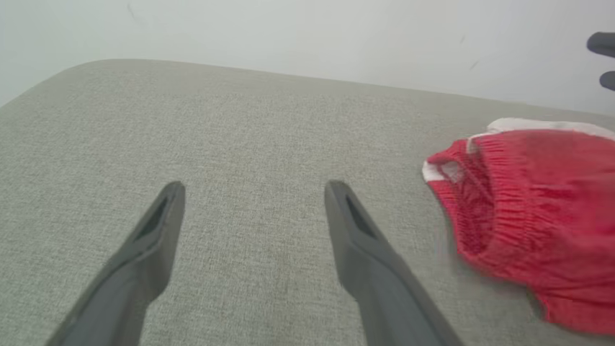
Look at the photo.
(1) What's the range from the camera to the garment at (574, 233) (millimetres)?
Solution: Approx. 194 mm.
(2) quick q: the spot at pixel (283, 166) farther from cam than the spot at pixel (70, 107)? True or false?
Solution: False.
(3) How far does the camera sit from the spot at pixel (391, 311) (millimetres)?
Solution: Approx. 76 mm.
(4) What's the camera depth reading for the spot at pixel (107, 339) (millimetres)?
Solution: Approx. 57 mm.
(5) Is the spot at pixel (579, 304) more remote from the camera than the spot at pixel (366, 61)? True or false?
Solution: False.
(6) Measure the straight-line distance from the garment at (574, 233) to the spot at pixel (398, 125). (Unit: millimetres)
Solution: Approx. 185 mm.
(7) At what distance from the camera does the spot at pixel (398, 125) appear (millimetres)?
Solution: Approx. 355 mm.
